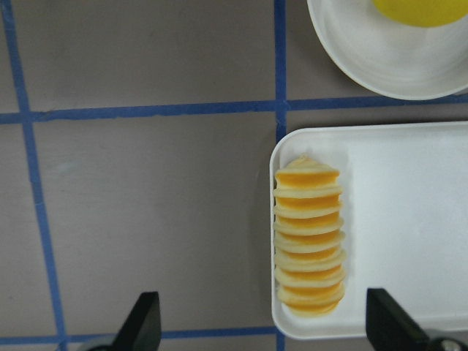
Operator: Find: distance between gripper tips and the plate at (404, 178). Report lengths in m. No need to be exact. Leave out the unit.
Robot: 0.24
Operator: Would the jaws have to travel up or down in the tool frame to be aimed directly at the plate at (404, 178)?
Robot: up
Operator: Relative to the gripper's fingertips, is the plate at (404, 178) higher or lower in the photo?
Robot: higher
